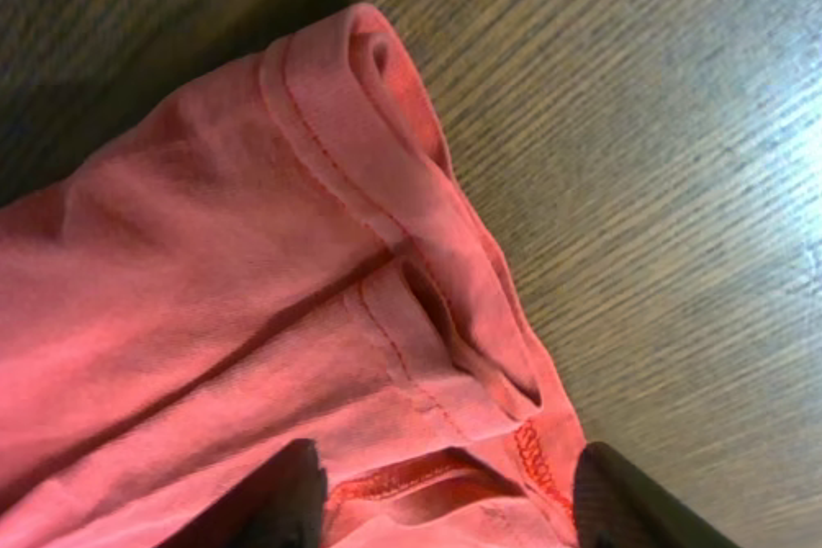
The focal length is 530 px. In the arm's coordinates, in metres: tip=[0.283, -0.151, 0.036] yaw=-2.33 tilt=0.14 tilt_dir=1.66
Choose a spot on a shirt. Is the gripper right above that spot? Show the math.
Shirt: pixel (403, 308)
Where the gripper would land: (459, 356)
Gap right in the image ≈ -0.013 m
Gap up in the image ≈ 0.011 m
Image right, in the arm's axes = (cos(yaw), sin(yaw)) = (cos(-2.33), sin(-2.33)) = (-0.688, -0.725)
Image up, in the arm's axes = (-sin(yaw), cos(yaw)) = (0.725, -0.688)
Move = gap right × image right + gap up × image up = -0.013 × (-0.688, -0.725) + 0.011 × (0.725, -0.688) = (0.017, 0.002) m
Goal = tip + move = (0.283, -0.151) + (0.017, 0.002) = (0.300, -0.149) m
Length of the move = √(0.017² + 0.002²) = 0.017 m
Lined up (within 0.02 m)? 0.017 < 0.02, so yes
